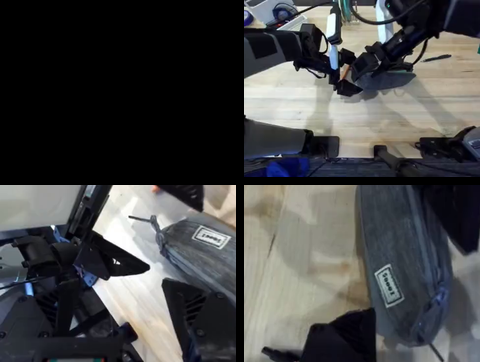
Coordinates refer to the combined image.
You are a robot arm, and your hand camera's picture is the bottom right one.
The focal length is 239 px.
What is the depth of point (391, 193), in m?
0.205
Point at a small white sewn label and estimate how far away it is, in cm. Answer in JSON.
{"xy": [389, 285], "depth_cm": 21.8}
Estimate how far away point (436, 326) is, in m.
0.198
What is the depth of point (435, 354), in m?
0.252
